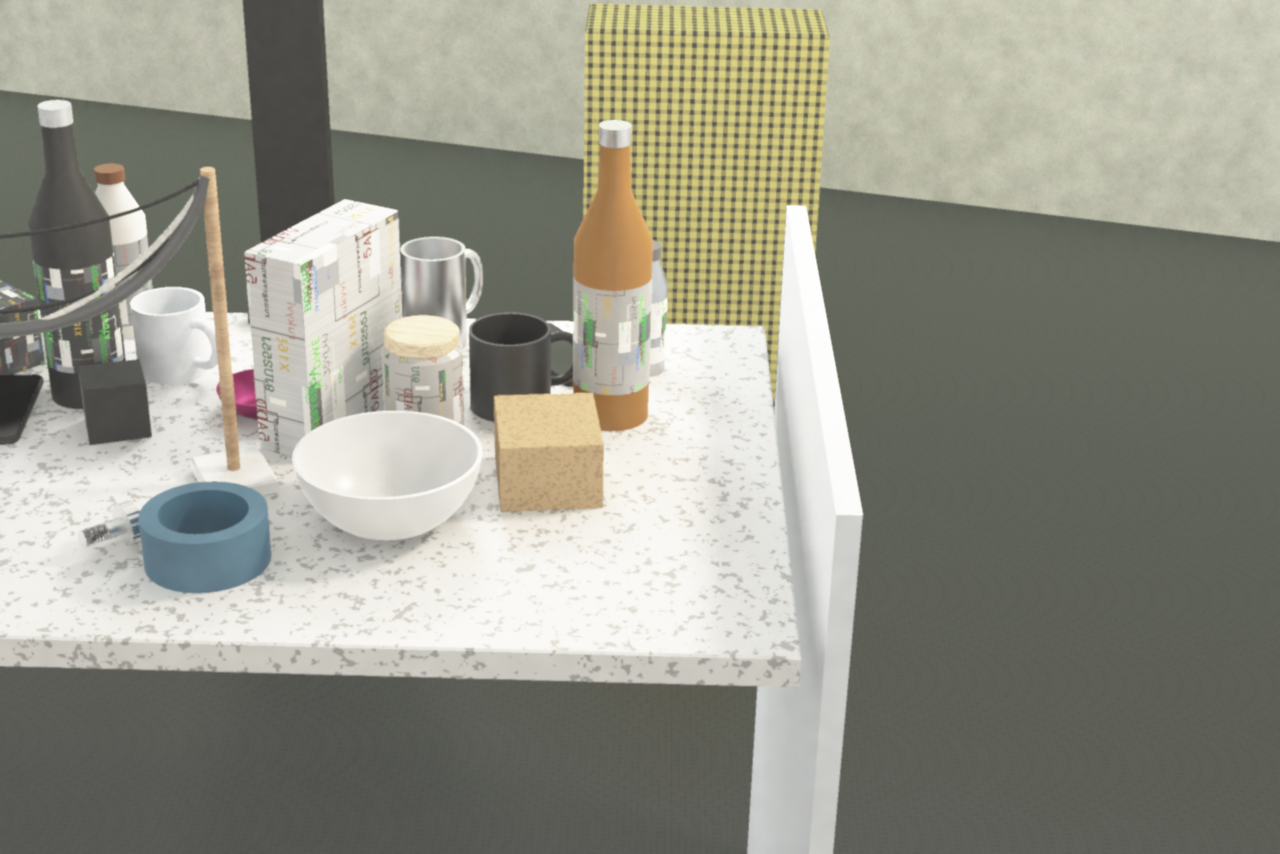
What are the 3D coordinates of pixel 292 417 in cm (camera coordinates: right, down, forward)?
(-32.7, -0.9, 174.2)

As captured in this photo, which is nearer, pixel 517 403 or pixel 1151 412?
pixel 517 403

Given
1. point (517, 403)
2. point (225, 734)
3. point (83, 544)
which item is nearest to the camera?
point (83, 544)

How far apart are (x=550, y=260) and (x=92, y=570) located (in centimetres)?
272.5

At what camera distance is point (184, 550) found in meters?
1.528

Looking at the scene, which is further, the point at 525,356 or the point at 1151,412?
the point at 1151,412

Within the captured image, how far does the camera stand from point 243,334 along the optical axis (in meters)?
2.012

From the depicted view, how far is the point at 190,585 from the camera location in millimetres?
1543

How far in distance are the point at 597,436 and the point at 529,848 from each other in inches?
36.64

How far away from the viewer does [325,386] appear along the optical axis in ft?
5.718

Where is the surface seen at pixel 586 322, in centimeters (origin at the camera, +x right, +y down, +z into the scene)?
(-5.1, -10.1, 178.2)

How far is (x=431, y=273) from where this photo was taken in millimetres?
1929

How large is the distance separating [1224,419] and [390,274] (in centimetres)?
225.8

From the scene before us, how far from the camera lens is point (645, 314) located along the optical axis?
5.865 feet

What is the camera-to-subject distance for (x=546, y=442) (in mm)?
1660

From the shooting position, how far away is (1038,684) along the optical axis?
2.779 m

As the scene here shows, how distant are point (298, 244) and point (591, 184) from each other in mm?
1741
